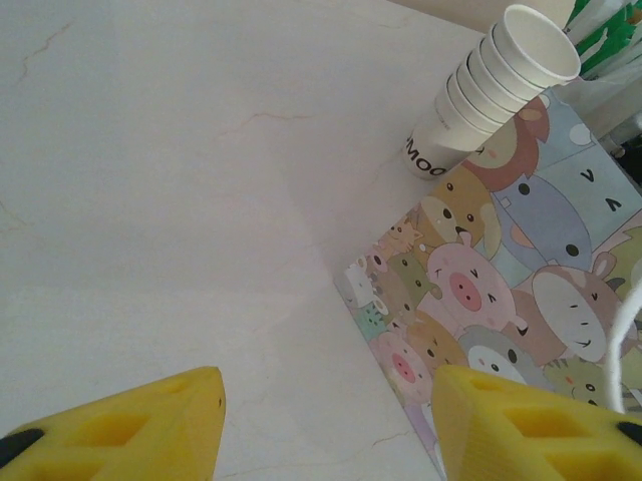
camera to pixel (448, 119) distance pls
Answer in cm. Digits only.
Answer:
41.7
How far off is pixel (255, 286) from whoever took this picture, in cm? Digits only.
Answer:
36.3
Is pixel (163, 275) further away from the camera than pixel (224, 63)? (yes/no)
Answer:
No.
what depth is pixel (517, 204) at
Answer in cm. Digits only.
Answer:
19.5
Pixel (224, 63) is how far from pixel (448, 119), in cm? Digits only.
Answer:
26.6
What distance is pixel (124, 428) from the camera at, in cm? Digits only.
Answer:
7.2
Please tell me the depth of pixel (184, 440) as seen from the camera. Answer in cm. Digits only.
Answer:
7.1
